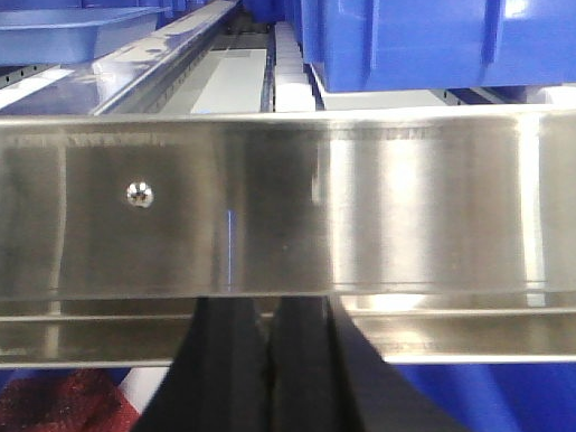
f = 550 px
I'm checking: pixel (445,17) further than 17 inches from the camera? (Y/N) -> N
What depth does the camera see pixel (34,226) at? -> Estimated at 7.6 inches.
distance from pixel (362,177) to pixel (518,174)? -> Close to 2.1 inches.
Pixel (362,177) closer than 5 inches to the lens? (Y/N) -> N
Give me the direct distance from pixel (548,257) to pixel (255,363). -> Roughly 6.2 inches.
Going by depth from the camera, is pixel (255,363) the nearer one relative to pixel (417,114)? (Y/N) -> Y
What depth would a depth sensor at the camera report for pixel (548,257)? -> Estimated at 8.2 inches.
